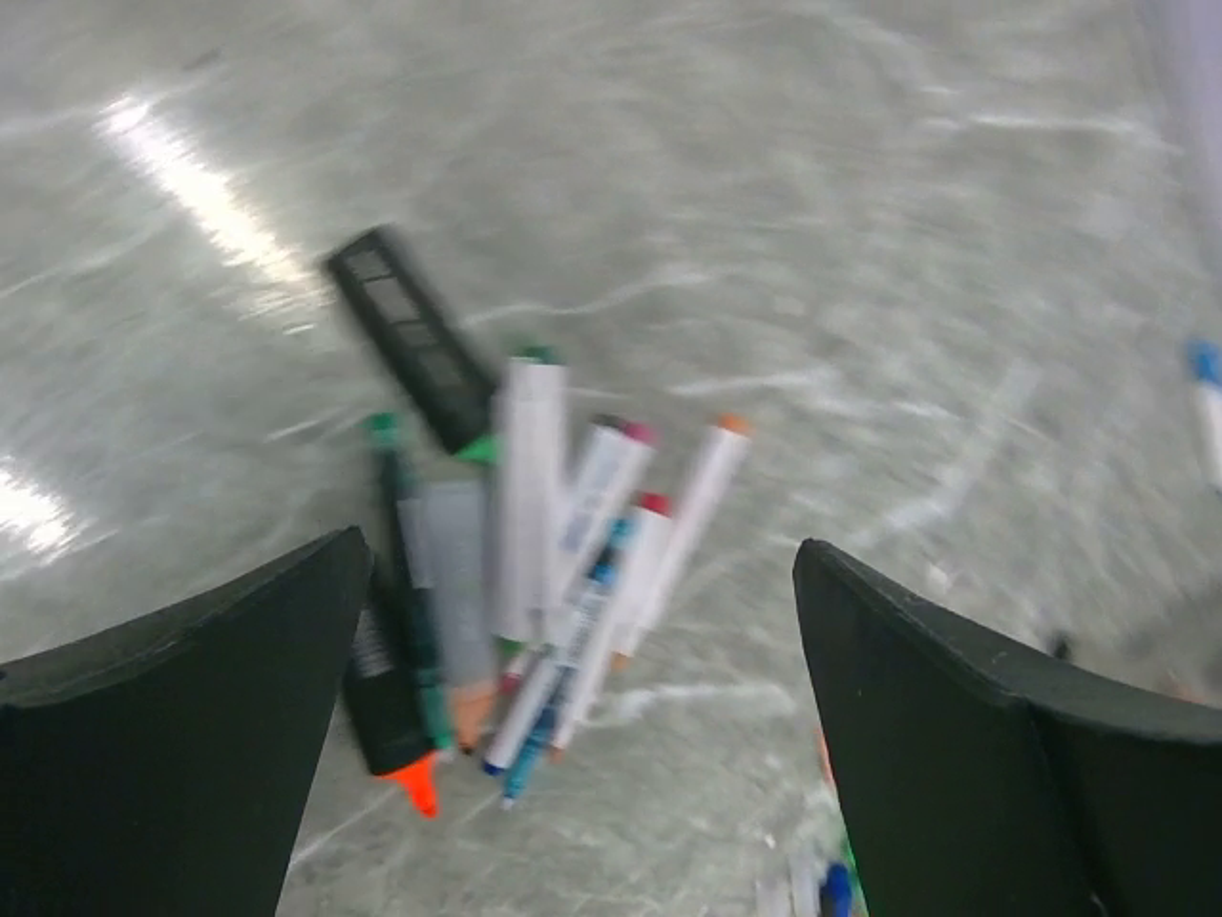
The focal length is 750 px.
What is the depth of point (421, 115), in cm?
23.7
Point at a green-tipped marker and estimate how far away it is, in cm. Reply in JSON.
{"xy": [409, 553], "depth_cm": 24.6}
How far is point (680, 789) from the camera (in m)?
0.333
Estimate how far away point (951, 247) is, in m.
0.359
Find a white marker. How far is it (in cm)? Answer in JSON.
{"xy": [722, 449], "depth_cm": 30.3}
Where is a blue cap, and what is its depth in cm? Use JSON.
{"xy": [1203, 354], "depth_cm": 47.7}
